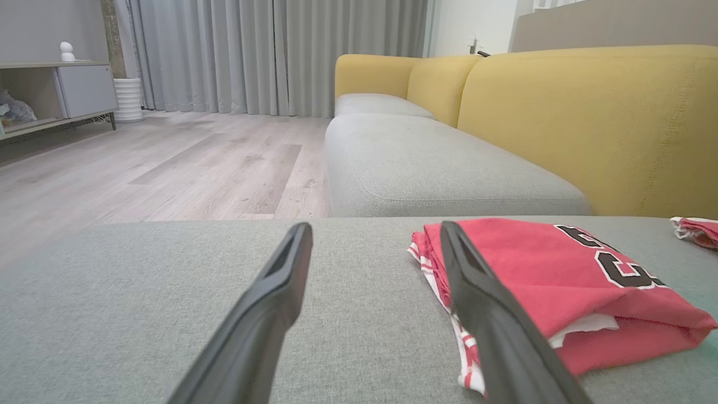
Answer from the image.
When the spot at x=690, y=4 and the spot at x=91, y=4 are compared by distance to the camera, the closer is the spot at x=690, y=4.
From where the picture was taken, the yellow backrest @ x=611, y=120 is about 0.71 m away.
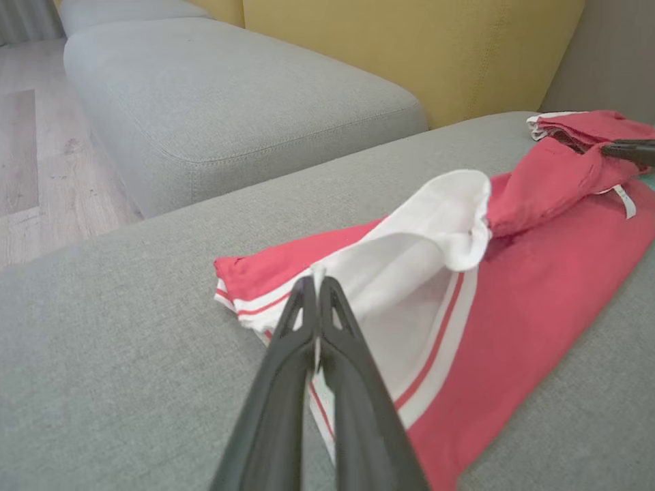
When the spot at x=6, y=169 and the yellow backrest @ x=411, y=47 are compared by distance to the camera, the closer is the yellow backrest @ x=411, y=47.
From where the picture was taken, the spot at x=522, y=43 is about 0.64 m away.
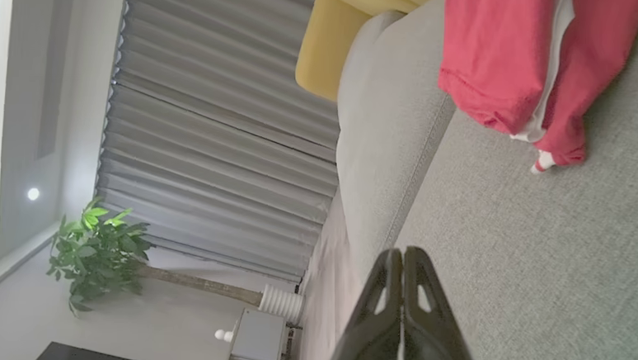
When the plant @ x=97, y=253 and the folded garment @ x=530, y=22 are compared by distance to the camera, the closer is the folded garment.
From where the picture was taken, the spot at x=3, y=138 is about 3.26 m away.
